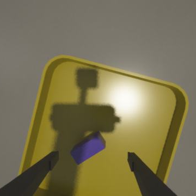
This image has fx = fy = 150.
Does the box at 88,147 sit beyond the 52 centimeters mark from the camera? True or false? false
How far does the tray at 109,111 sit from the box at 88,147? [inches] 3.3 inches
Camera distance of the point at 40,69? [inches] 12.6 inches
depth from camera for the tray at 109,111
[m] 0.311 meters
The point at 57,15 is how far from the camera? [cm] 31.2 centimeters
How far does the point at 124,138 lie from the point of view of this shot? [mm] 311 millimeters
